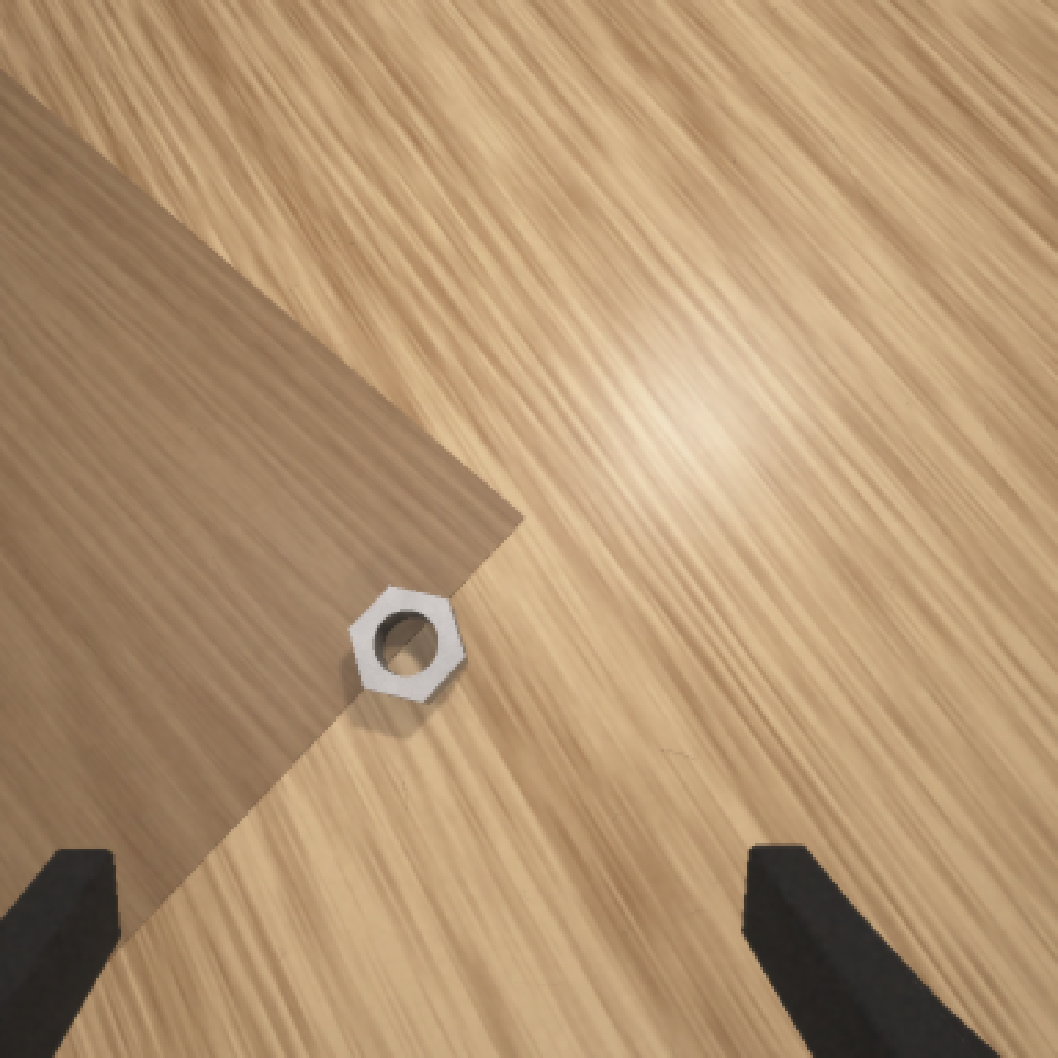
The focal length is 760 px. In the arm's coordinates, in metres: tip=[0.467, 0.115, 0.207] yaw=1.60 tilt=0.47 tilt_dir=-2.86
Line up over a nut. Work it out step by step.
Nut: at (387, 621)
Going straight down, the gripper lands at: (495, 796)
Offset right in the image ≈ -0.039 m
Offset up in the image ≈ 0.063 m
Image right, in the arm's axes = (cos(yaw), sin(yaw)) = (cos(1.60), sin(1.60)) = (-0.029, 1.000)
Image up, in the arm's axes = (-sin(yaw), cos(yaw)) = (-1.000, -0.029)
Move = offset right × image right + offset up × image up = -0.039 × (-0.029, 1.000) + 0.063 × (-1.000, -0.029) = (-0.062, -0.041) m
Goal = tip + move = (0.467, 0.115) + (-0.062, -0.041) = (0.405, 0.074) m
Distance to move = √((-0.062)² + (-0.041)²) = 0.074 m
Lined up before moving (within 0.02 m)? 0.074 ≥ 0.02, so no
